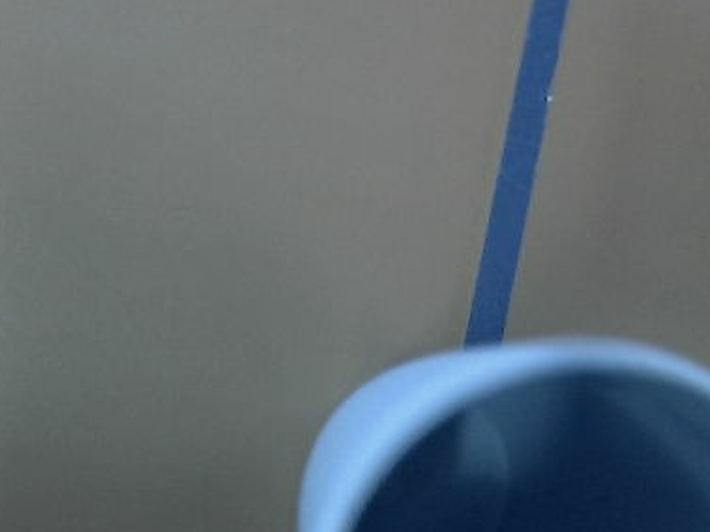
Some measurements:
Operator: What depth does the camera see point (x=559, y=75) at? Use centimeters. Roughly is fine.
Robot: 24 centimeters
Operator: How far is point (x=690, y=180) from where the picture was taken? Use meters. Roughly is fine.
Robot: 0.24 meters
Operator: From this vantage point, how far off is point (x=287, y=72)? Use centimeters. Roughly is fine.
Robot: 23 centimeters
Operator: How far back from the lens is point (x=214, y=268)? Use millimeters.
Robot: 225 millimeters
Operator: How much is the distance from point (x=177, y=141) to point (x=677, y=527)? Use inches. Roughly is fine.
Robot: 6 inches
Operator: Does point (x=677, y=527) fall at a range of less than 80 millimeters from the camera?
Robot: nope
